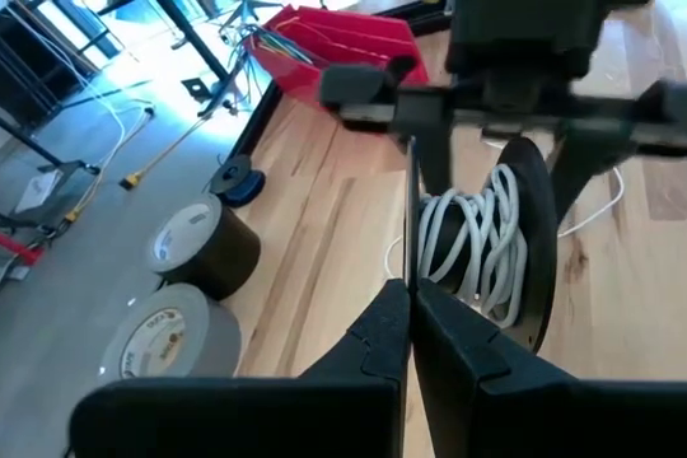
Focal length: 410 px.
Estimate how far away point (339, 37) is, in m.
0.645
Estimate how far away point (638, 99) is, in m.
0.177
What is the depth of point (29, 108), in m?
3.532
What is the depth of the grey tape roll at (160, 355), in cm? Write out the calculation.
Physical size ≈ 13.6 cm
Opposite edges: (115, 334), (238, 328)
Size in the image = √((238 − 115)² + (334 − 328)²) = 123 px
Depth = focal length × physical size / size in the image = 410 × 13.6 / 123 = 45.3 cm
